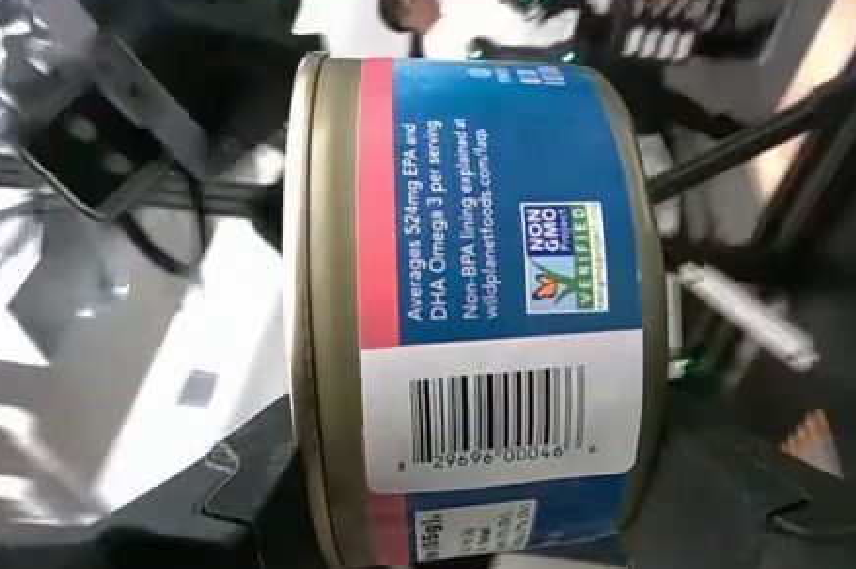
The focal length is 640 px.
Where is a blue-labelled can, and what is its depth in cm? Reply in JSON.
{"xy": [476, 281], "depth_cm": 7.6}
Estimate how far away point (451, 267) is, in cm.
7.6
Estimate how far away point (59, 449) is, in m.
2.216
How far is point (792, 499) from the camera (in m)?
0.062
